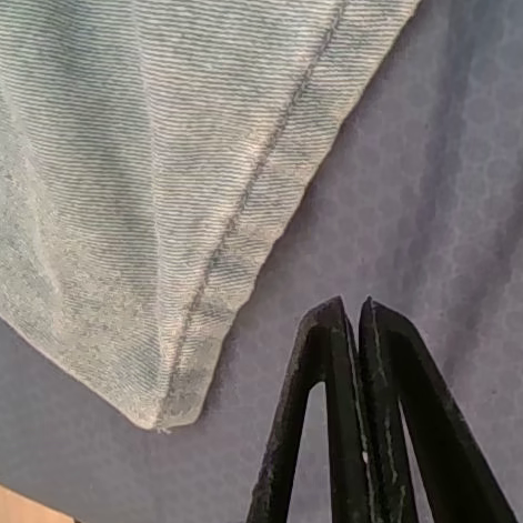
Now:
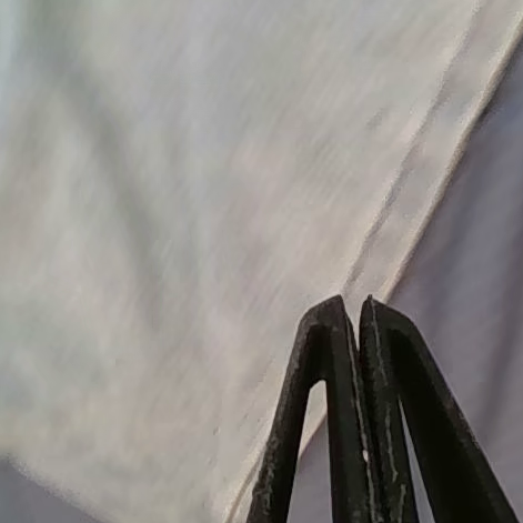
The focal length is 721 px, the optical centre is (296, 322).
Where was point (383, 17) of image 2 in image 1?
out of view
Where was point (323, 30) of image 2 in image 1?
out of view
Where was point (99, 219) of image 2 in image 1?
out of view
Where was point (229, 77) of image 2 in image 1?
out of view
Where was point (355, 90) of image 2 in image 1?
out of view
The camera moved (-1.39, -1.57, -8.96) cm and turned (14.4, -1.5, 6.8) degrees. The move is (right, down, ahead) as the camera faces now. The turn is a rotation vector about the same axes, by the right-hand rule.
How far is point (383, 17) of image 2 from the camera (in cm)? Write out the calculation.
Same point in image 1: out of view, so can't triangulate
Depth ≈ 25.8 cm
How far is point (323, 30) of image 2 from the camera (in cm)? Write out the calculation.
Same point in image 1: out of view, so can't triangulate
Depth ≈ 26.7 cm
